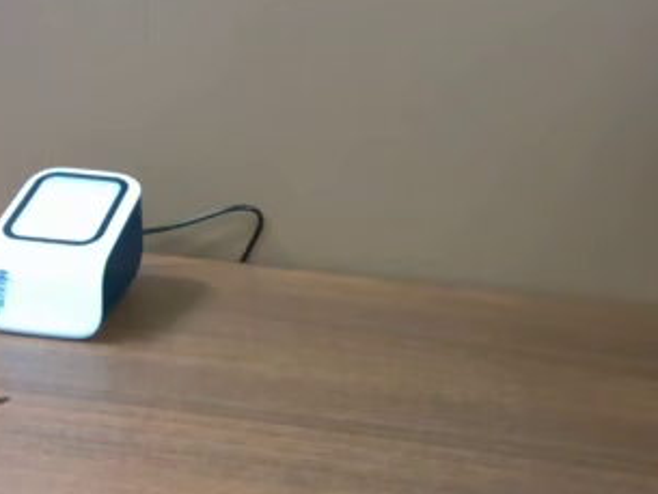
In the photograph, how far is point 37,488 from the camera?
1.190 feet

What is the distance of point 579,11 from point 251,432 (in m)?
0.401

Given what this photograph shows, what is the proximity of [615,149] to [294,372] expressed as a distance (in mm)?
326

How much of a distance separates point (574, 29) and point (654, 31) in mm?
62

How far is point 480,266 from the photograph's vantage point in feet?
2.052

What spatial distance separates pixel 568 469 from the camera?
1.296 feet

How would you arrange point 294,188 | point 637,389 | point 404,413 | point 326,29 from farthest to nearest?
point 294,188 → point 326,29 → point 637,389 → point 404,413

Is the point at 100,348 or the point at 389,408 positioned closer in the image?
the point at 389,408

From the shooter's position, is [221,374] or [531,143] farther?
[531,143]

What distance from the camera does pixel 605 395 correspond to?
18.46 inches

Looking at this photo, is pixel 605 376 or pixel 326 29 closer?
pixel 605 376

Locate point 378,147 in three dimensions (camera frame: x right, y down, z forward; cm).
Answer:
(4.3, -8.3, 60.0)

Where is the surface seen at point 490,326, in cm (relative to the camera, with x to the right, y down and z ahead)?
(13.2, 6.5, 55.6)

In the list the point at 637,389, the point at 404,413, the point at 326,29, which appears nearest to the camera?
the point at 404,413

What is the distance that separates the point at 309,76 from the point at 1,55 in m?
0.260

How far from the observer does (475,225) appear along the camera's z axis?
2.011 feet

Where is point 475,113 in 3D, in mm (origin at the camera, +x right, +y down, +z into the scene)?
(122, -110, 580)

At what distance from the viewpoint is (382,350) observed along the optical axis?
20.22 inches

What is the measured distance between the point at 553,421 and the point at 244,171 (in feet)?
1.102

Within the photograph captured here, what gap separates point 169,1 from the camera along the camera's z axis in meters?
0.580

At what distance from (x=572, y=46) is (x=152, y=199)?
14.98 inches

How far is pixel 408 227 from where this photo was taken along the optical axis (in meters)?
0.620

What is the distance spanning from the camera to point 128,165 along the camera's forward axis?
24.95 inches
